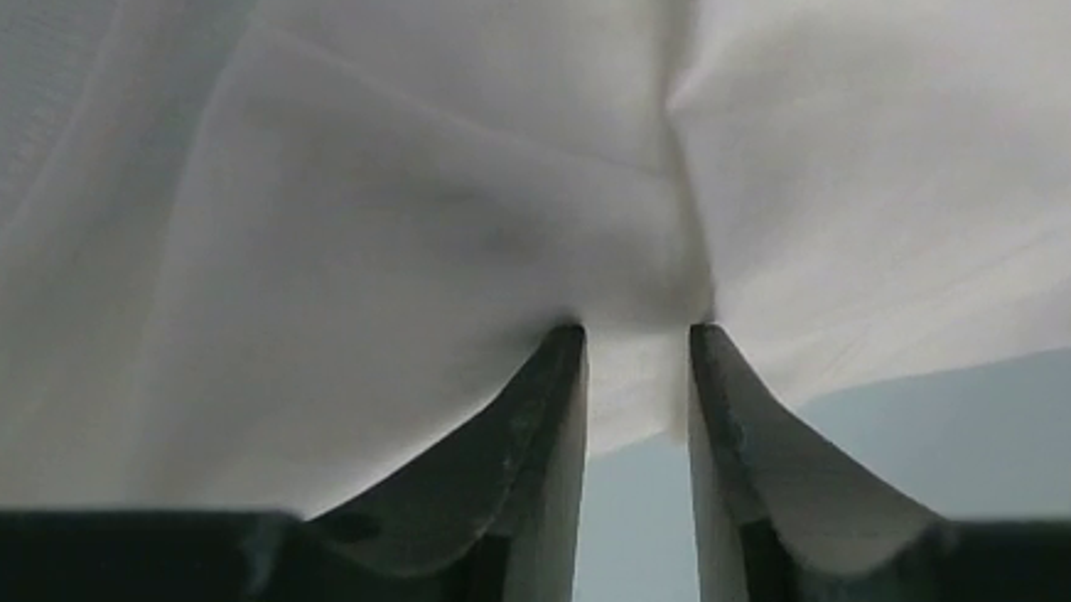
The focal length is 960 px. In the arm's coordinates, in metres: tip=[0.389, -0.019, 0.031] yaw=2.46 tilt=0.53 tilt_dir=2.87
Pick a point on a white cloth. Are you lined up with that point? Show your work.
White cloth: at (833, 6)
Going straight down, the gripper lands at: (615, 323)
Gap right in the image: about 0.035 m
Gap up in the image: about 0.047 m
Image right, in the arm's axes = (cos(yaw), sin(yaw)) = (cos(2.46), sin(2.46)) = (-0.777, 0.630)
Image up, in the arm's axes = (-sin(yaw), cos(yaw)) = (-0.630, -0.777)
Move = gap right * image right + gap up * image up = 0.035 * (-0.777, 0.630) + 0.047 * (-0.630, -0.777) = (-0.057, -0.014) m
New position = tip + move = (0.389, -0.019) + (-0.057, -0.014) = (0.332, -0.033) m
Distance to move = sqrt((-0.057)^2 + (-0.014)^2) = 0.059 m
Lined up (within 0.02 m)? 0.059 >= 0.02, so no
